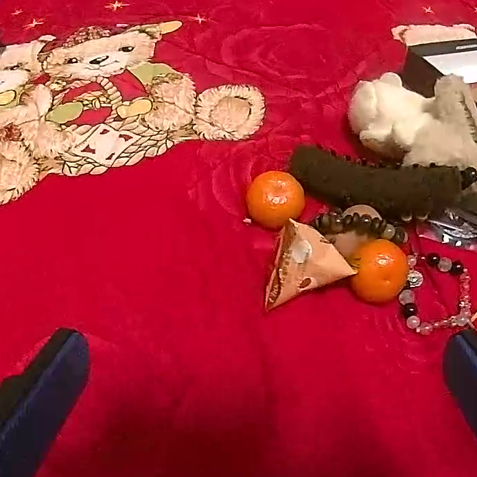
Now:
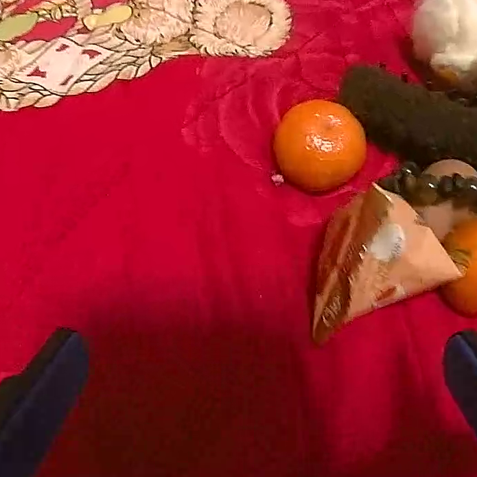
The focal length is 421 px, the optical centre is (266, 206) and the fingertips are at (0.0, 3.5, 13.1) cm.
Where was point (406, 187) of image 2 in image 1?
[322, 222]
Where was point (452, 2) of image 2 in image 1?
[374, 92]
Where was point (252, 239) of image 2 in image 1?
[230, 256]
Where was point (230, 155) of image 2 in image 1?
[218, 207]
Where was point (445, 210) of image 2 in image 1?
[351, 236]
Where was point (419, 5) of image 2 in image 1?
[354, 94]
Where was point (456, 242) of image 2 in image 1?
[356, 255]
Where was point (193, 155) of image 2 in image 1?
[194, 207]
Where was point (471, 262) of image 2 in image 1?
[362, 265]
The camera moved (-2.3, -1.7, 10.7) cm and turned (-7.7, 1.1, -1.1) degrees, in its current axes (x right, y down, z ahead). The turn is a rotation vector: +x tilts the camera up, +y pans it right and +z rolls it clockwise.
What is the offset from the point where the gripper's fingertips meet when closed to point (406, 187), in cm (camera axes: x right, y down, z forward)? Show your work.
Match in image 1: (322, 222)
Lens distortion: small
Without the rotation = (322, 222) rotated by (7.7, -1.1, 1.1) degrees = (314, 166)
Disparity in x = 314 - 406 = -92 px
Pixels from centre = 314 - 266 = 48 px
Depth = (focal length · move right - pixels from centre · move ahead) / disparity = (421 · (-2.3) - 48 · 10.7) / (-92) = (-968.3 - 513.6) / (-92) = -1481.9 / (-92) = 16.1 cm
Right of the camera ≈ 5.6 cm
Down from the camera ≈ -0.8 cm
From the fingertips = (right, down, depth) - fingertips = (5.6, -0.8, 16.1) - (0.0, 3.5, 13.1) = (5.6, -4.3, 3.0) cm
Between the fingers? no
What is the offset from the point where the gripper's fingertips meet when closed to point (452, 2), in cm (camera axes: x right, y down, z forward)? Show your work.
Match in image 1: (374, 92)
Lens distortion: too large to triangulate
Estimated depth ≈ 19.7 cm
Right of the camera ≈ 10.3 cm
Down from the camera ≈ -11.3 cm
From the fingertips = (right, down, depth) - fingertips = (10.3, -11.3, 19.7) - (0.0, 3.5, 13.1) = (10.3, -14.8, 6.6) cm
Between the fingers? no
